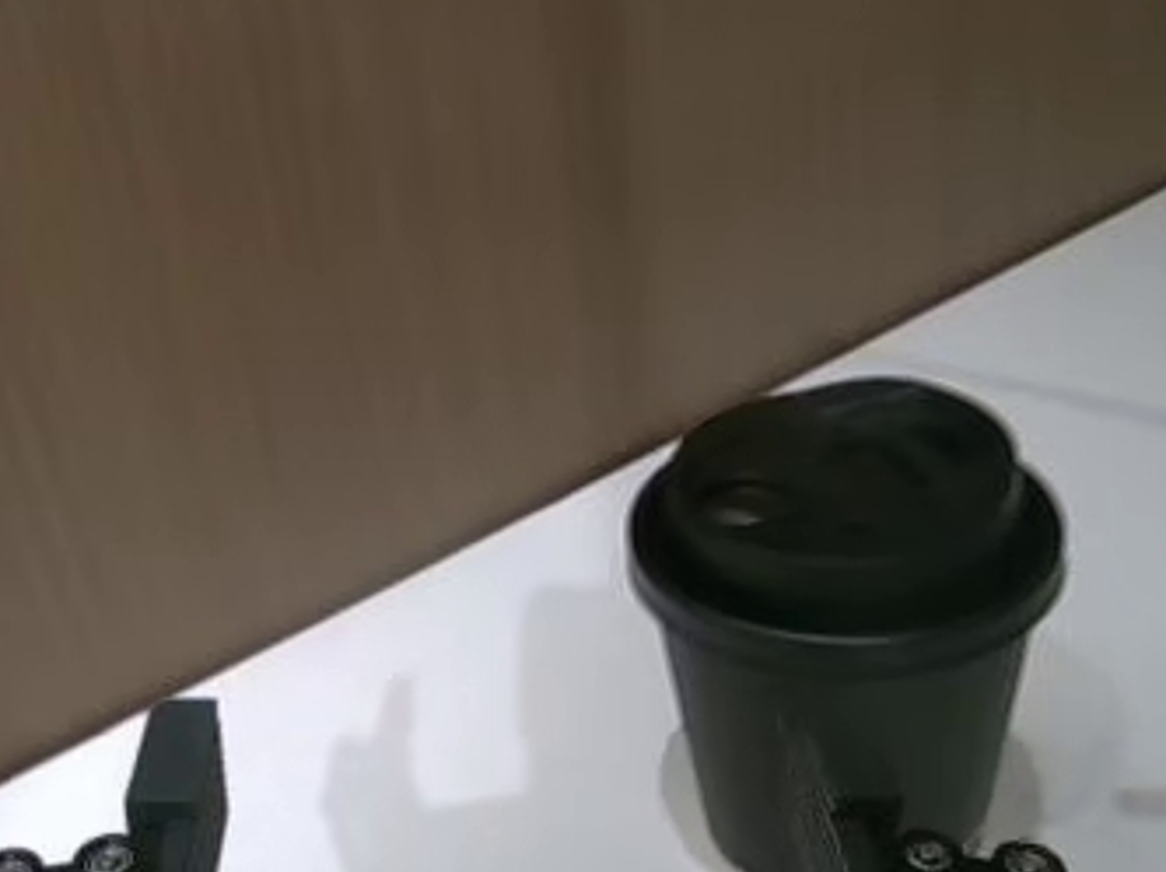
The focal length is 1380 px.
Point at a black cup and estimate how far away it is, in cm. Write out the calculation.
Pixel: (845, 548)
Edge pixels: (672, 682), (1061, 563)
Size in the image = √((1061 - 672)² + (682 - 563)²) = 407 px
Physical size ≈ 8.1 cm
Depth = focal length × physical size / size in the image = 1380 × 8.1 / 407 = 27.5 cm
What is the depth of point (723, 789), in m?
0.303
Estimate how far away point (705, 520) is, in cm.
27.4
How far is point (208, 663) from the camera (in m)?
0.427
